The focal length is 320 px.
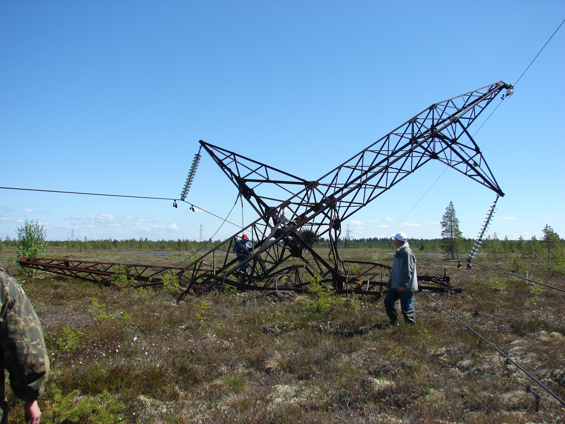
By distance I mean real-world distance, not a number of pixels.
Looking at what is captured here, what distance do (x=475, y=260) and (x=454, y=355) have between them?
33.7m

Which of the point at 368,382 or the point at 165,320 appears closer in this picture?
the point at 368,382

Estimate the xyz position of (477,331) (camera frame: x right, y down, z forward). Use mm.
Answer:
(4212, 2594, 6984)

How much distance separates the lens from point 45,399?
12.5ft

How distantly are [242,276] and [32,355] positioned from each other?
35.1 ft

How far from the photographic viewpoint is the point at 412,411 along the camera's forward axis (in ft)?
12.8

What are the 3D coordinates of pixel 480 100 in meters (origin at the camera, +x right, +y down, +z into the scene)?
(7.98, -4.52, 13.03)

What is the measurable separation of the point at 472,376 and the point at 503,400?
2.76 feet

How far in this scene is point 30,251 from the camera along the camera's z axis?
56.9 feet

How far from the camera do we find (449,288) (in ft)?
36.5

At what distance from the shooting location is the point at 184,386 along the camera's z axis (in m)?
4.76

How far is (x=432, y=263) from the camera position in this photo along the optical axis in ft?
98.4

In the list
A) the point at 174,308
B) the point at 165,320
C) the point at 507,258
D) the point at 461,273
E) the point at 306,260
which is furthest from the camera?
the point at 507,258

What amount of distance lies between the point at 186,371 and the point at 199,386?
1.74 ft

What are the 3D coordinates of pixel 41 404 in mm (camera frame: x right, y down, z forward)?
(-2732, 2179, 3654)

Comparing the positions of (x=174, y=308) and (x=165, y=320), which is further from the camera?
(x=174, y=308)

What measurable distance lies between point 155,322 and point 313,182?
720cm

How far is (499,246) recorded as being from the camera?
51281 millimetres

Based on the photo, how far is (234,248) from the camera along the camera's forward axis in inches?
553

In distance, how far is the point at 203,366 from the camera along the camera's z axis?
17.9 feet

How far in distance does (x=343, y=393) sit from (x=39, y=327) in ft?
12.4

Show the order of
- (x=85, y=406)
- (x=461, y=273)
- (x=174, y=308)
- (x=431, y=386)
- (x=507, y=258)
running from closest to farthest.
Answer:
(x=85, y=406) < (x=431, y=386) < (x=174, y=308) < (x=461, y=273) < (x=507, y=258)

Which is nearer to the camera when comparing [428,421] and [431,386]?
[428,421]
